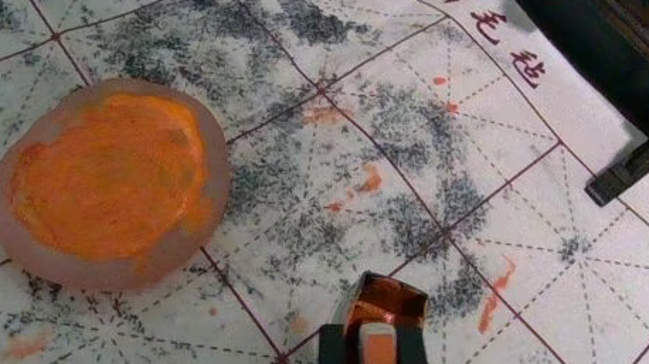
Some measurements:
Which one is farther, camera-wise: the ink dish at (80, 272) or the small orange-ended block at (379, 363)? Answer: the ink dish
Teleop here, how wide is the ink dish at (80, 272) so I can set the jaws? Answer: 10.2 centimeters
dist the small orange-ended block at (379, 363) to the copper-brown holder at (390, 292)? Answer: 5.9 centimeters
